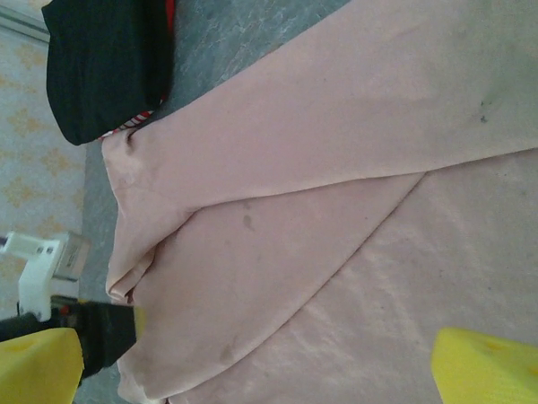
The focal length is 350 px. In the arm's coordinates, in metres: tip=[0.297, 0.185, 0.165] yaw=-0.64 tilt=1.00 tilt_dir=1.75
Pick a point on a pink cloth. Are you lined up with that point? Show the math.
Pink cloth: pixel (323, 224)
Where the gripper would land if lowered vertically: (457, 305)
Error right in the picture ≈ -0.087 m
Error up in the picture ≈ 0.053 m
Picture right, in the arm's axes = (cos(yaw), sin(yaw)) = (cos(-0.64), sin(-0.64)) = (0.802, -0.597)
Picture up, in the arm's axes = (-sin(yaw), cos(yaw)) = (0.597, 0.802)
Move = error right × picture right + error up × picture up = -0.087 × (0.802, -0.597) + 0.053 × (0.597, 0.802) = (-0.038, 0.094) m
New position = tip + move = (0.297, 0.185) + (-0.038, 0.094) = (0.259, 0.279) m
Distance to move = √((-0.038)² + 0.094²) = 0.101 m
Lined up (within 0.02 m)? 0.101 ≥ 0.02, so no
